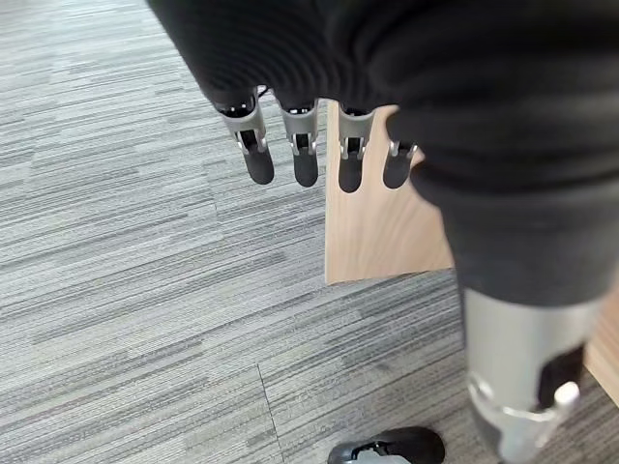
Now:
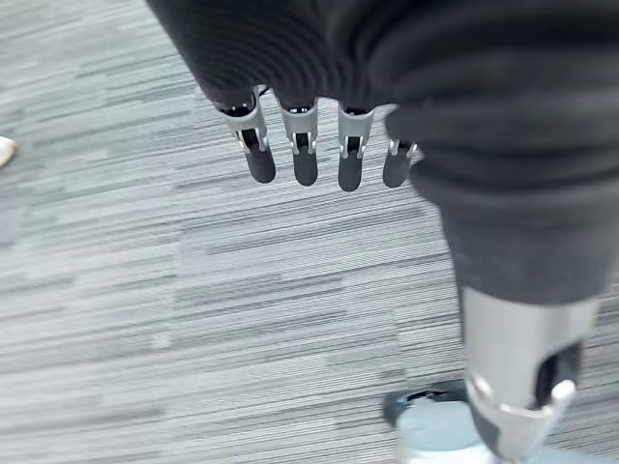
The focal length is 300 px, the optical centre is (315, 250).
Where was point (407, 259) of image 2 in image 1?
[268, 307]
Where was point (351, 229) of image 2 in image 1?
[208, 285]
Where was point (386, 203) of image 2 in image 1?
[243, 253]
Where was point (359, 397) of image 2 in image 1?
out of view
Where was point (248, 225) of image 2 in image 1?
[84, 300]
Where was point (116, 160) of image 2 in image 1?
out of view
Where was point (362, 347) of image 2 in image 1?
[225, 416]
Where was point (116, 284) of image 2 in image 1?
out of view
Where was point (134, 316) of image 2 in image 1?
out of view
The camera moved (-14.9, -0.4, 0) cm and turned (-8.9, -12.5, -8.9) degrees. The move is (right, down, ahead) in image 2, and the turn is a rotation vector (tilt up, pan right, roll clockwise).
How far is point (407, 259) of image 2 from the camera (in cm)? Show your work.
Match in image 1: (268, 307)
Lens distortion: small
With the camera's turn undone = (268, 307) rotated by (8.9, 12.5, 8.9) degrees = (330, 257)
Shift in x = 330 - 407 = -77 px
Pixels from centre = 330 - 315 = 15 px
Depth = (focal length * move right - pixels from centre * move ahead) / shift = (300 * (-14.9) - 15 * 0) / (-77) = (-4470 - 0) / (-77) = -4470 / (-77) = 58.1 cm
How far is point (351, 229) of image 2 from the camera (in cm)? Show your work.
Match in image 1: (208, 285)
Lens distortion: small
With the camera's turn undone = (208, 285) rotated by (8.9, 12.5, 8.9) degrees = (277, 227)
Shift in x = 277 - 351 = -74 px
Pixels from centre = 277 - 315 = -38 px
Depth = (focal length * move right - pixels from centre * move ahead) / shift = (300 * (-14.9) - (-38) * 0) / (-74) = (-4470 - 0) / (-74) = -4470 / (-74) = 60.4 cm
